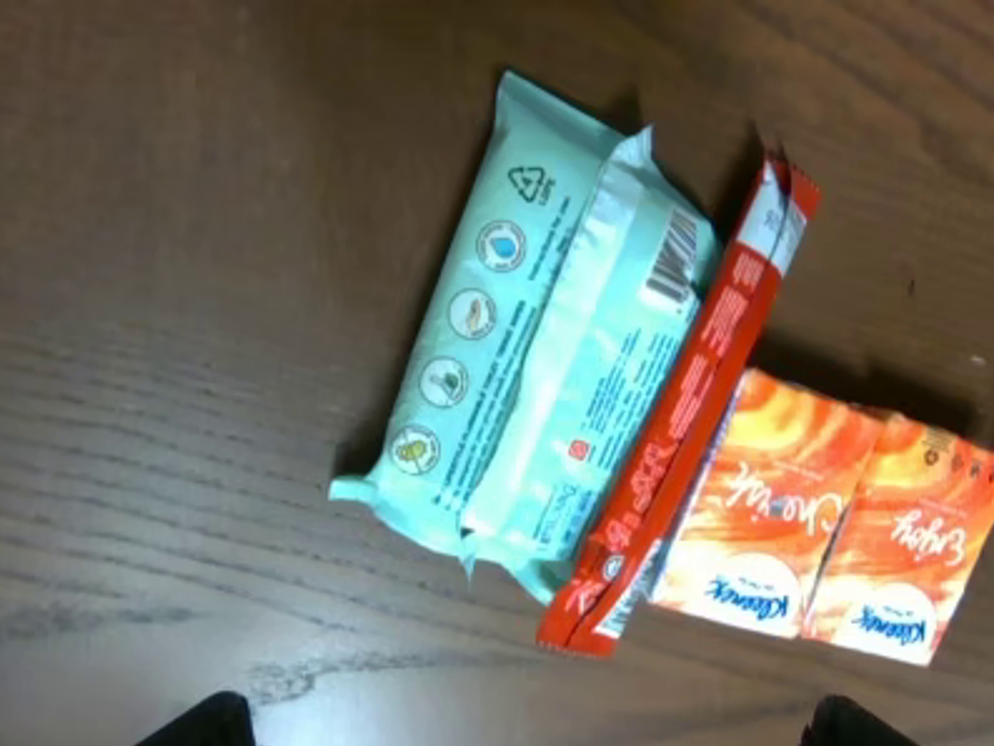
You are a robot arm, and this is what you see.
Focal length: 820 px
### Is the green packet at (642, 259)'s width under 17 mm?
no

### How long is the green packet at (642, 259) at its longest point (millimetres)?
117

